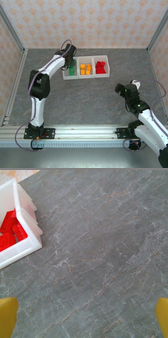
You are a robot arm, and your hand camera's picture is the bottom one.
For alignment with the red bricks seen at (3, 243), would you move the gripper left or right? -> Left.
fingertips to the red bricks seen at (3, 243), forward component along the tool axis only (mm)? -> 193 millimeters.
